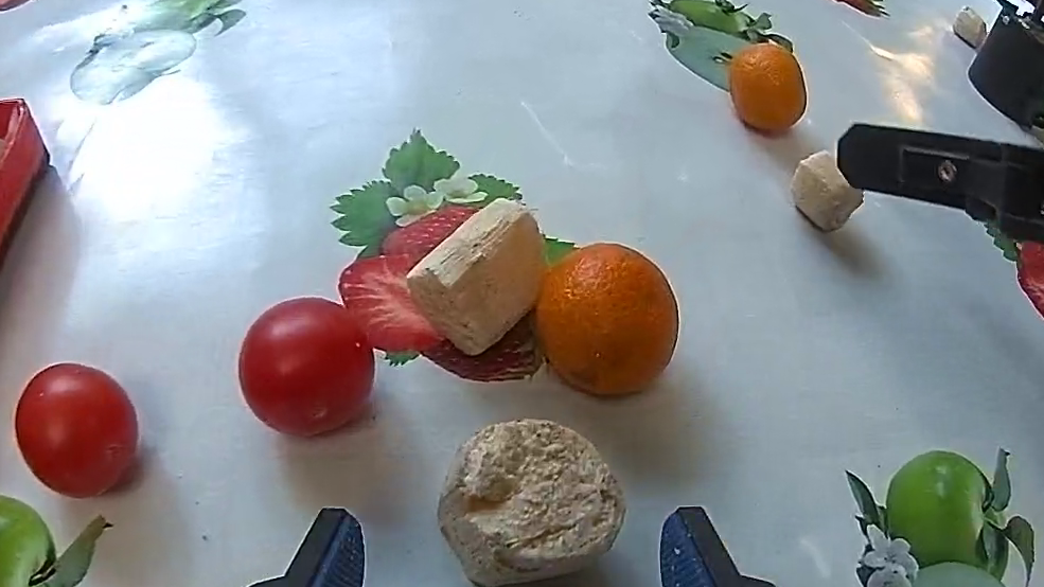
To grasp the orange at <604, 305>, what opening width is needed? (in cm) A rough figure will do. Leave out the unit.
3

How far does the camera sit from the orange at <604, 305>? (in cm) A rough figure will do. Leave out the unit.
15

